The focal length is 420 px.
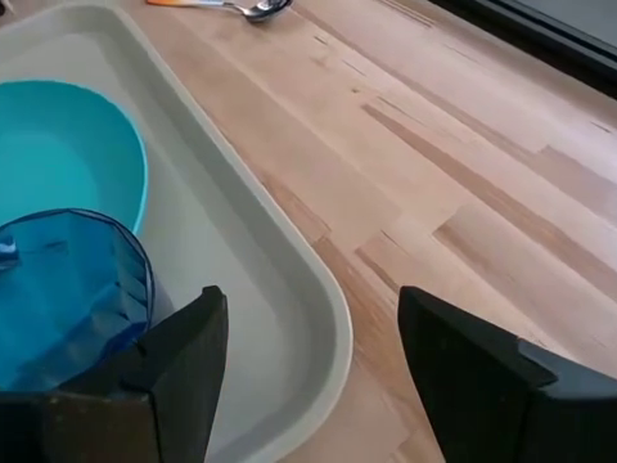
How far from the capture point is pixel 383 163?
1.007 feet

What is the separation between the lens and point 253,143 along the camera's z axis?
0.323 m

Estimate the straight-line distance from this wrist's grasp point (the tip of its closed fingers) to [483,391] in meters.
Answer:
0.047

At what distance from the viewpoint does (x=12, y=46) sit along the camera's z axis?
1.270 feet

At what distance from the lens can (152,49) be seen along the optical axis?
14.26 inches

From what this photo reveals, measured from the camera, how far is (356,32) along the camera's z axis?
38.3 cm

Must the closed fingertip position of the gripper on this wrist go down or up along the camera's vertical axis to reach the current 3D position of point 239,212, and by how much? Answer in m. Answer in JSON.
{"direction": "up", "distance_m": 0.032}

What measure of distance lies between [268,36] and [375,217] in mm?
216

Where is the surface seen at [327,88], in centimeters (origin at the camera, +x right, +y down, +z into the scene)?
(1.5, -11.8, 35.0)

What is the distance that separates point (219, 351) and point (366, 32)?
1.192ft

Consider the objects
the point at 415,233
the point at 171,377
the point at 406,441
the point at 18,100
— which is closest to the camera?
the point at 171,377

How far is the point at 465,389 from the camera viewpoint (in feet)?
0.255

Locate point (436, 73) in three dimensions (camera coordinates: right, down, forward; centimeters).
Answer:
(10.3, -12.8, 35.1)

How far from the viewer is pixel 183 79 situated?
0.365 meters

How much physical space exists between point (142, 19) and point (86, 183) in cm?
21.1

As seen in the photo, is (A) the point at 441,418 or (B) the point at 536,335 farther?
(B) the point at 536,335

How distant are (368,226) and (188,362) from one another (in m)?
0.221

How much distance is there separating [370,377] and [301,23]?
321 millimetres

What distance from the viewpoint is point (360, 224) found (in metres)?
0.283

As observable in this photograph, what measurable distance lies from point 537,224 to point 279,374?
0.615 ft

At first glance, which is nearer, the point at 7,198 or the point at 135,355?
the point at 135,355

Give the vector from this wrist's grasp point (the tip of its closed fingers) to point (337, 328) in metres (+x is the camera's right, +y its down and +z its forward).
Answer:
(0.013, 0.033, 0.117)

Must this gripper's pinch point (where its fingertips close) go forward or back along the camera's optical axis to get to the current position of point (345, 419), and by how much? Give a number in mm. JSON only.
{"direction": "forward", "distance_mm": 113}

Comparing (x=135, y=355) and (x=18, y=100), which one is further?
(x=18, y=100)

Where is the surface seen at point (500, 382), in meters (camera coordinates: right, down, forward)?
(0.030, 0.024, 0.068)

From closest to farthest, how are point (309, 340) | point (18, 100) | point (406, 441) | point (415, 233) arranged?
1. point (406, 441)
2. point (309, 340)
3. point (415, 233)
4. point (18, 100)

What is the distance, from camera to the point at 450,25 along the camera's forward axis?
381 millimetres
